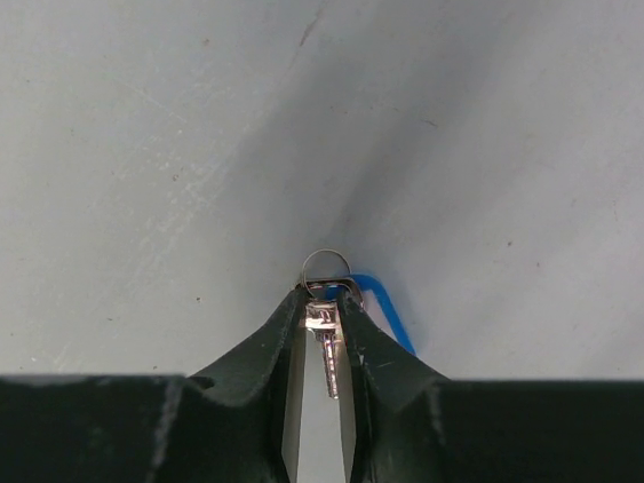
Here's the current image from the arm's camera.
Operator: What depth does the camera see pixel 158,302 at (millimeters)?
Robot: 160 mm
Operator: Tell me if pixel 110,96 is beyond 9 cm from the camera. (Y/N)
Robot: Y
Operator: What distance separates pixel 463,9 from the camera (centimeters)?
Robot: 13.4 cm
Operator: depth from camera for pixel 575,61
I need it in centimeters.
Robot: 14.1 cm
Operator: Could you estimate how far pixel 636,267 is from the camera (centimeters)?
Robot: 16.6 cm
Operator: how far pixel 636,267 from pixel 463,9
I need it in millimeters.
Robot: 114 mm
